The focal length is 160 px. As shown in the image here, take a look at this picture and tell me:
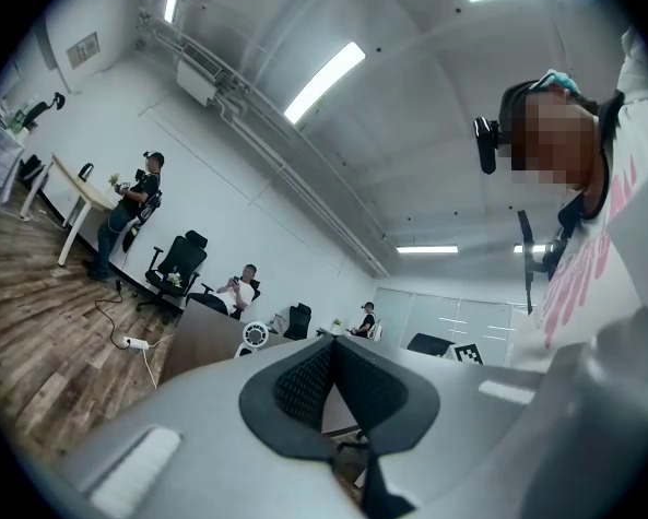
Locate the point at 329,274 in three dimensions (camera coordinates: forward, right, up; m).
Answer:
(3.772, 0.125, -0.353)

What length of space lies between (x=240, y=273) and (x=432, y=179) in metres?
3.718

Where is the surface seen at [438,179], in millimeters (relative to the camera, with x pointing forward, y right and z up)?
(2362, 2028, 1421)

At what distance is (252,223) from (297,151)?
5.533 ft

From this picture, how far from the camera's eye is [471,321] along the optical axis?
2.453 m

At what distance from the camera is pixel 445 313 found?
293.4 centimetres

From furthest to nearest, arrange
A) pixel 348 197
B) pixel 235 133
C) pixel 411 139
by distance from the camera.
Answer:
pixel 348 197, pixel 235 133, pixel 411 139

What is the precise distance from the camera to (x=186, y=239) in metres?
1.984

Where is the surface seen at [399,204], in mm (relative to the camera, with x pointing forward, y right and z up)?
(3349, 1677, 1224)

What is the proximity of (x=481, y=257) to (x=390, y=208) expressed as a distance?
8.071ft

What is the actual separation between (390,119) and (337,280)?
336.3cm

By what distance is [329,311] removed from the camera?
148.09 inches

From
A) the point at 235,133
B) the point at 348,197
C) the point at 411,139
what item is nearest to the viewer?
the point at 411,139

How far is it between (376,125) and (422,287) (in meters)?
3.596

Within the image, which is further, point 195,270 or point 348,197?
point 348,197

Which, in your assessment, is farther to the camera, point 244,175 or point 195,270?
point 244,175

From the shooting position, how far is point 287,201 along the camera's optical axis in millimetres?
3107

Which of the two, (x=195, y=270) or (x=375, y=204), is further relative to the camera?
(x=375, y=204)

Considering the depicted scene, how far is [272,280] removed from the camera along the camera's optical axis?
2.931 meters

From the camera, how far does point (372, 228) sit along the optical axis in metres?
3.975

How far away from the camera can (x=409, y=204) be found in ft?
10.514

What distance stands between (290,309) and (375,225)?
2.879m

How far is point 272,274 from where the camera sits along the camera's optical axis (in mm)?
2930
